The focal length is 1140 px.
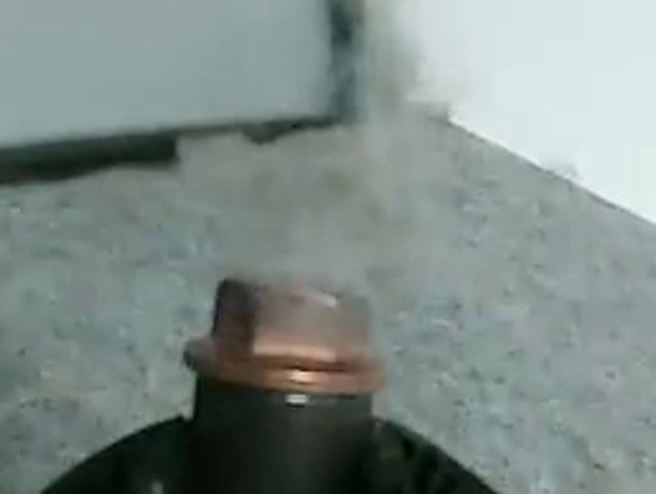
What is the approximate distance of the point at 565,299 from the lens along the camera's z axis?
1.314ft

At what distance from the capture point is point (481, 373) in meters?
0.35

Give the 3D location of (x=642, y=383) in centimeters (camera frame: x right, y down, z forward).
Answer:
(10.1, 4.4, 36.9)

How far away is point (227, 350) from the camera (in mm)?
107

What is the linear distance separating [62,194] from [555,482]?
0.18m

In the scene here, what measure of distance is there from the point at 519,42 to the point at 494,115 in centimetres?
3.4

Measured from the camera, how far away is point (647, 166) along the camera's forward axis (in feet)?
1.50

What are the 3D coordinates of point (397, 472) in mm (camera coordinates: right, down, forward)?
(7, 22, 110)

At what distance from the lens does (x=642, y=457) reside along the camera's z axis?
0.34 meters

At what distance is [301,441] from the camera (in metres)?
0.10

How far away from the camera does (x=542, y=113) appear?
18.69 inches

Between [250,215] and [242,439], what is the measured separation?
0.29 metres

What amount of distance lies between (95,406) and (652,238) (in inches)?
9.78

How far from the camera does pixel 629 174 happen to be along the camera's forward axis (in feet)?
1.52

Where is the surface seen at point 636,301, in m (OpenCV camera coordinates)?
(0.111, 0.020, 0.410)

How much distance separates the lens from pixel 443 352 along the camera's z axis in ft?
1.17
